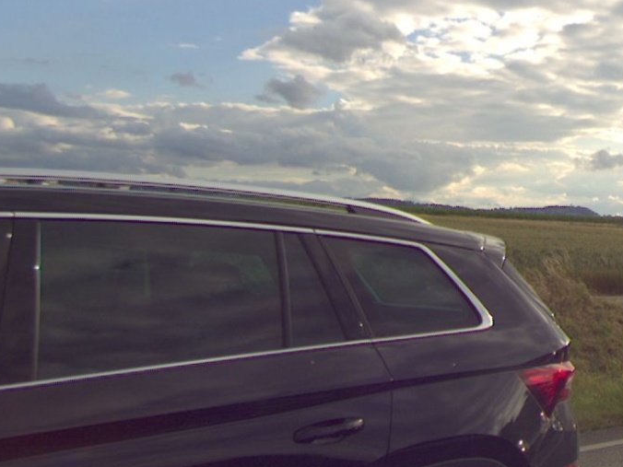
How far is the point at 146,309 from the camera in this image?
8.02ft

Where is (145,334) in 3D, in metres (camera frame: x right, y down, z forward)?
(-0.43, 0.26, 2.60)

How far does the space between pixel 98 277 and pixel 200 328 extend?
377 millimetres

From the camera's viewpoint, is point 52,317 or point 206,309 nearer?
point 52,317

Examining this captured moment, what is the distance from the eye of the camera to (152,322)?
256 centimetres

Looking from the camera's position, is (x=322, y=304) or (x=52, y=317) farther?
(x=322, y=304)

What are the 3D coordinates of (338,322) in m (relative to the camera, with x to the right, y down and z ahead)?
(0.09, 0.26, 2.79)

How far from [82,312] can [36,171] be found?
380 millimetres

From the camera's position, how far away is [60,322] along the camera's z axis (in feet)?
7.44

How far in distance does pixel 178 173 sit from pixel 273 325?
507mm

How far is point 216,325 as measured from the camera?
2.86m

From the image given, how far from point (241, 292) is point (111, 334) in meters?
0.65

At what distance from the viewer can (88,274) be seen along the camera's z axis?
8.46ft

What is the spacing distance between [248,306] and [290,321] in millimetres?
142

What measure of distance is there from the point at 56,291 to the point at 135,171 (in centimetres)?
41

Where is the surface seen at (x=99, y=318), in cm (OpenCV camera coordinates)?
(-54, 21, 255)

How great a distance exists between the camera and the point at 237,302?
302cm

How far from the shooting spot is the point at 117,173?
2707 mm

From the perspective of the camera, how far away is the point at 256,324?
109 inches

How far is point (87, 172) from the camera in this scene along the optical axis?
102 inches

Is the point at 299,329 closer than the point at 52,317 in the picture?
No
